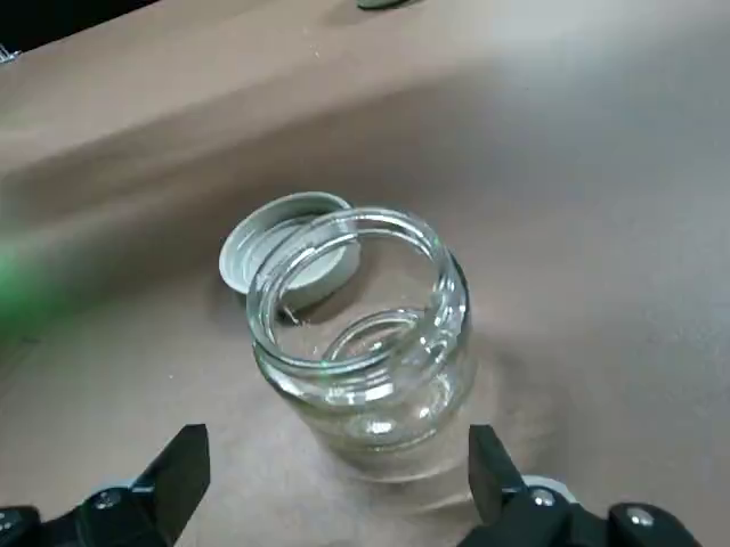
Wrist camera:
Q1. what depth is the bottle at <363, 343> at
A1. 0.219 m

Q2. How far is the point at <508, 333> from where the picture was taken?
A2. 0.203 m

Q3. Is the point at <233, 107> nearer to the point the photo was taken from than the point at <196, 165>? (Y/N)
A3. N

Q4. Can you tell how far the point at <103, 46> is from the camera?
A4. 0.861 m

